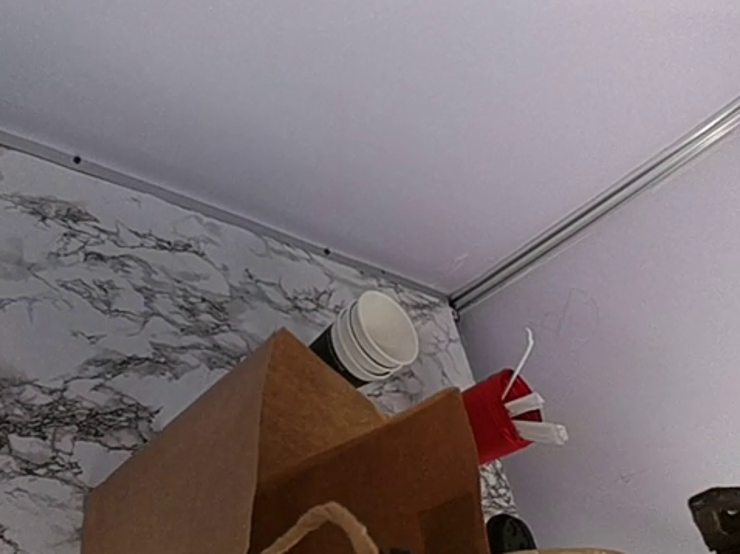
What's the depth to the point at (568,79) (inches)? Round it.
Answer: It's 26 inches away.
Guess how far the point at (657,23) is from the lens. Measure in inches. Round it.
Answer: About 23 inches from the camera.
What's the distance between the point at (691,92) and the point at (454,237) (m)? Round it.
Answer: They're about 0.48 metres apart.
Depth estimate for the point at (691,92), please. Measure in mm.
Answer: Approximately 702 millimetres.
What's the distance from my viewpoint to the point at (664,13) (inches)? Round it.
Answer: Looks like 22 inches.
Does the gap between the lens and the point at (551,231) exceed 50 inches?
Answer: Nope.
